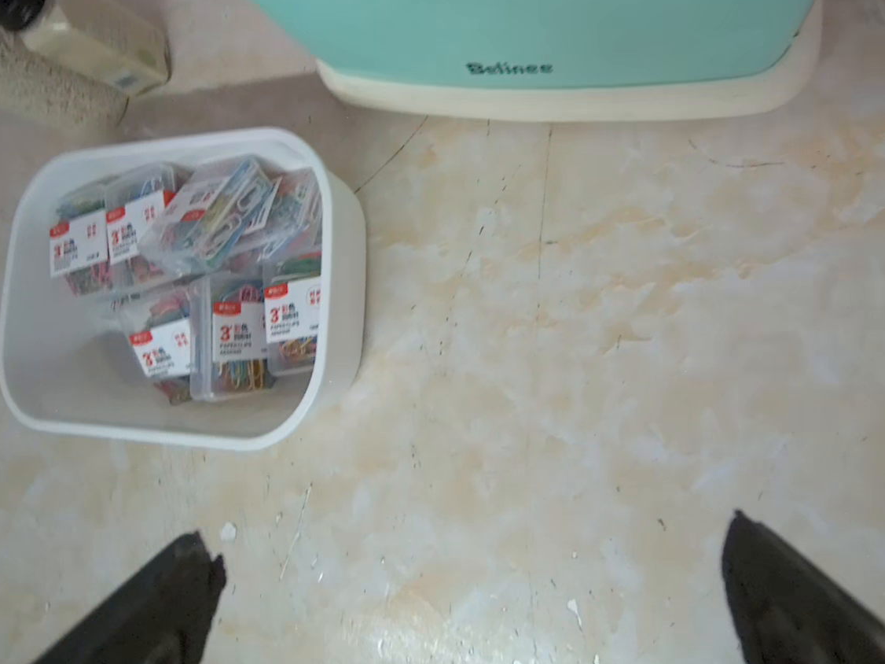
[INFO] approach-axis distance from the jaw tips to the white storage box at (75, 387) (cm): 22.4
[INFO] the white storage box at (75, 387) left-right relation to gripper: left
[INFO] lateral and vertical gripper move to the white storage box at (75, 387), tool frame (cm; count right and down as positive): [-27.4, 14.9]
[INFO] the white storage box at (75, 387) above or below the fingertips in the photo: above
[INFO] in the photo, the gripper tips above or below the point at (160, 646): above
